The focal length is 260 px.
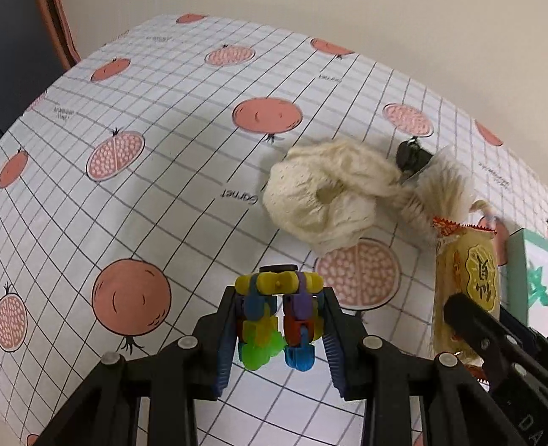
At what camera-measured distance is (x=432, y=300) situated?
184 mm

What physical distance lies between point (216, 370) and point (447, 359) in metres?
0.075

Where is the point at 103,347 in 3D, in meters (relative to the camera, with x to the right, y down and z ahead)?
(-0.132, 0.095, 0.151)

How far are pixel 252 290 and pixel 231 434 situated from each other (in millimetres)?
128

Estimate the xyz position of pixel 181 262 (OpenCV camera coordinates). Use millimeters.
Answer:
(-70, 30, 186)

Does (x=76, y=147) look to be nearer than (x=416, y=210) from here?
No

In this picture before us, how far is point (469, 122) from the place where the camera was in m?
0.298

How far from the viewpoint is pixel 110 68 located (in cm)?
30.6

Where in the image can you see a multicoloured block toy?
(278, 320)

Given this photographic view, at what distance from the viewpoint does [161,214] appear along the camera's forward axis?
202 millimetres

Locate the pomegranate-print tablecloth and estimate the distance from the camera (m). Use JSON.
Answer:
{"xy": [117, 208], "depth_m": 0.201}

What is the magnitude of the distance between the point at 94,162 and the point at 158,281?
157 millimetres

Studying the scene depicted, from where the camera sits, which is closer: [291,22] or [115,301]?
[115,301]

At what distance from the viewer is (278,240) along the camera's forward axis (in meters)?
0.199

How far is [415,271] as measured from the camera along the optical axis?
0.195m

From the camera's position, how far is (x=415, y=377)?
0.062 metres

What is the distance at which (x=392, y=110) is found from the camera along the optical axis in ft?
0.929

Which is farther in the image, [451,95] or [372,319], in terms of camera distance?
[451,95]

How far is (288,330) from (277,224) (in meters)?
0.105
